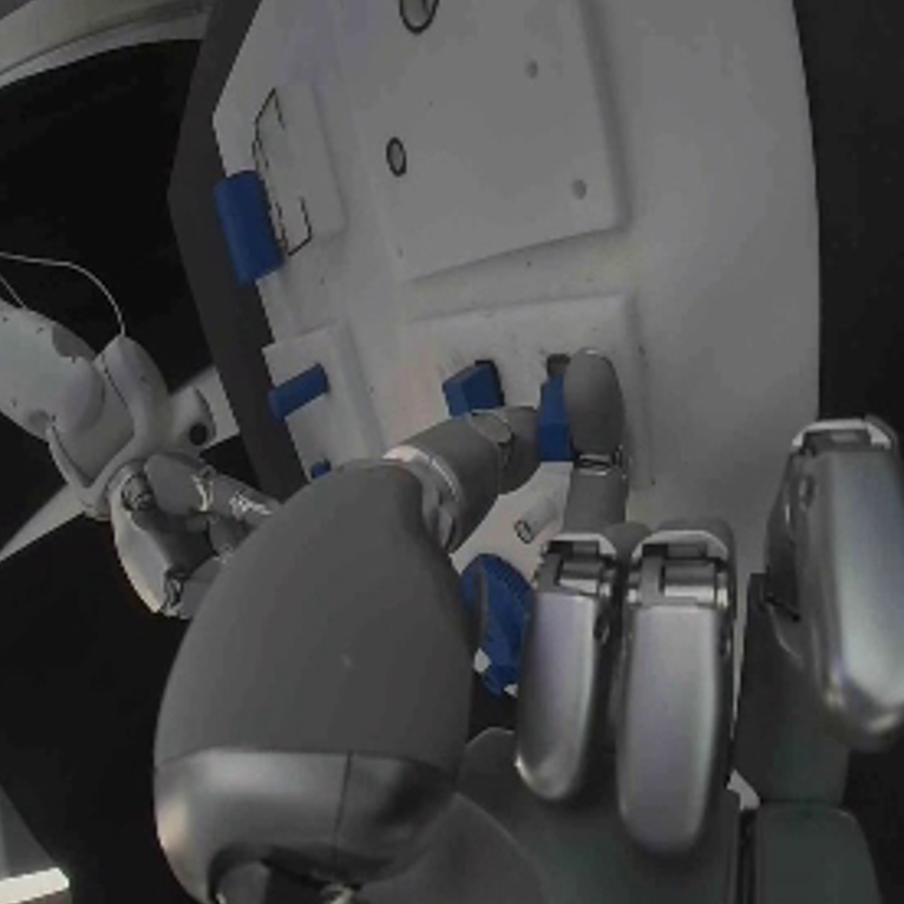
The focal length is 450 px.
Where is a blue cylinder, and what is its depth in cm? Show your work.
Position in the image: (244, 207)
Endpoints: (233, 174), (261, 275)
Apparent span = √((261 − 233)² + (275 − 174)²) = 105 px
True span ≈ 5.8 cm
Distance = focal length × true span / apparent span = 450 × 5.8 / 105 = 24.9 cm
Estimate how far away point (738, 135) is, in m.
0.082
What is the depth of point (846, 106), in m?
0.067
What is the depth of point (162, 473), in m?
0.275
